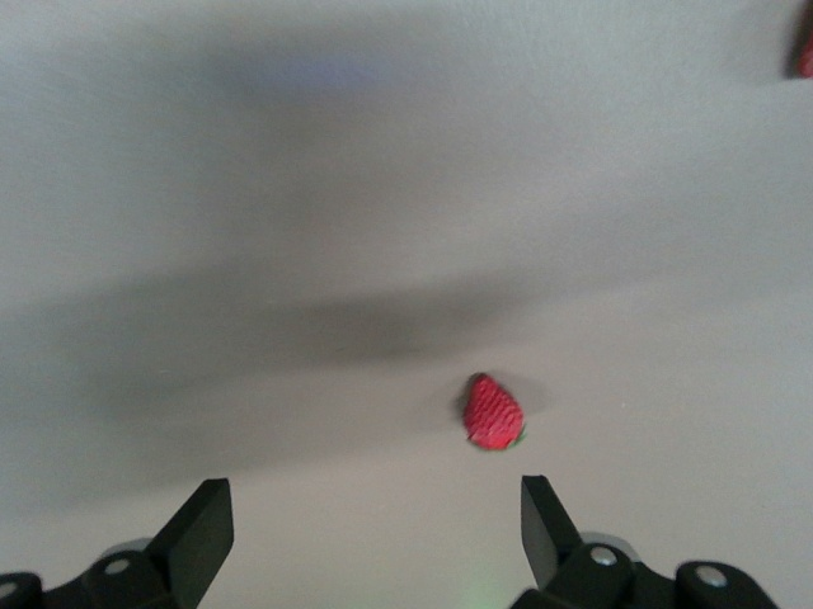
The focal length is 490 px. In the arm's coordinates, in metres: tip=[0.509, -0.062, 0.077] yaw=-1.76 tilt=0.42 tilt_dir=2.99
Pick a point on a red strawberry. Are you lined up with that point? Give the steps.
Red strawberry: pixel (492, 415)
Going straight down, the gripper lands at: (382, 334)
Error right in the picture ≈ 0.054 m
Error up in the picture ≈ -0.036 m
Picture right, in the arm's axes = (cos(yaw), sin(yaw)) = (cos(-1.76), sin(-1.76)) = (-0.188, -0.982)
Picture up, in the arm's axes = (-sin(yaw), cos(yaw)) = (0.982, -0.188)
Move = error right · picture right + error up · picture up = 0.054 · (-0.188, -0.982) + (-0.036) · (0.982, -0.188) = (-0.046, -0.046) m
New position = tip + move = (0.509, -0.062) + (-0.046, -0.046) = (0.463, -0.108) m
Length of the move = √((-0.046)² + (-0.046)²) = 0.065 m
Lined up (within 0.02 m)? 0.065 ≥ 0.02, so no
